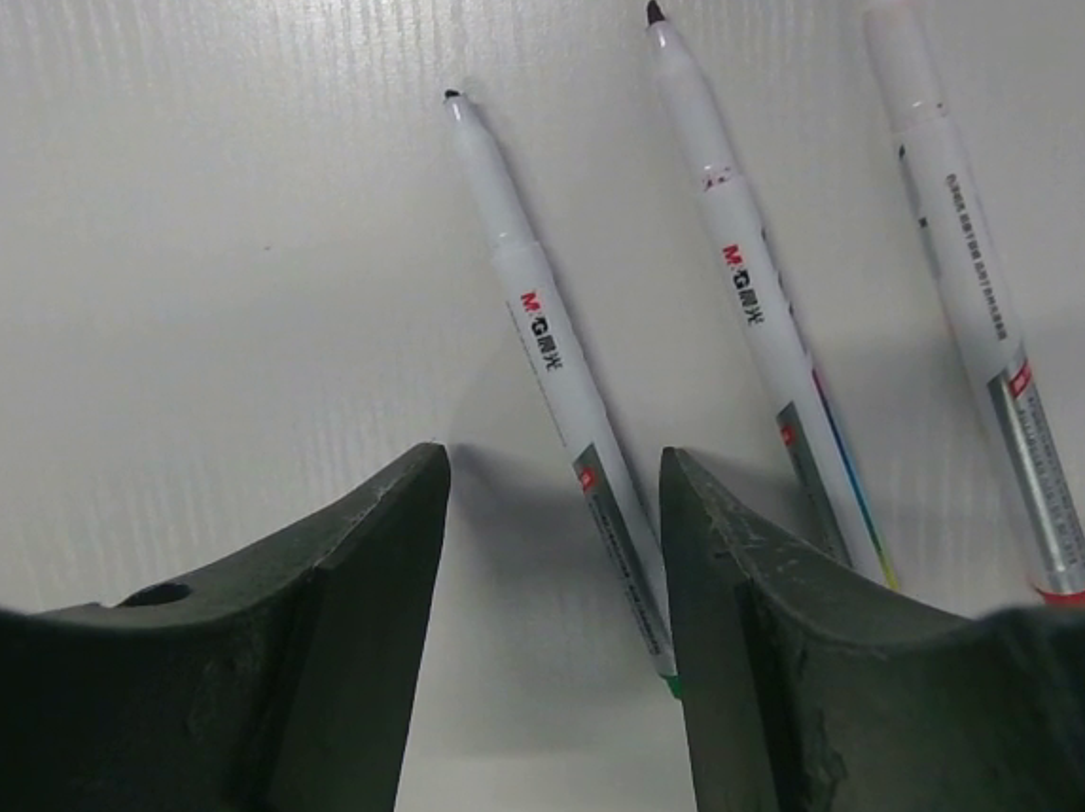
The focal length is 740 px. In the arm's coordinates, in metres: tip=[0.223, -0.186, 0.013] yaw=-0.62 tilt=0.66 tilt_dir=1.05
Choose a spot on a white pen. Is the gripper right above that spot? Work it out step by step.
White pen: pixel (807, 426)
Going straight down, the gripper lands at: (587, 467)
Error right in the image ≈ 0.043 m
Error up in the image ≈ 0.011 m
Image right, in the arm's axes = (cos(yaw), sin(yaw)) = (cos(-0.62), sin(-0.62)) = (0.814, -0.581)
Image up, in the arm's axes = (-sin(yaw), cos(yaw)) = (0.581, 0.814)
Move = error right × image right + error up × image up = 0.043 × (0.814, -0.581) + 0.011 × (0.581, 0.814) = (0.041, -0.016) m
Target = tip + move = (0.223, -0.186) + (0.041, -0.016) = (0.264, -0.202) m
Distance to move = √(0.041² + (-0.016)²) = 0.044 m
Lined up (within 0.02 m)? 0.044 ≥ 0.02, so no
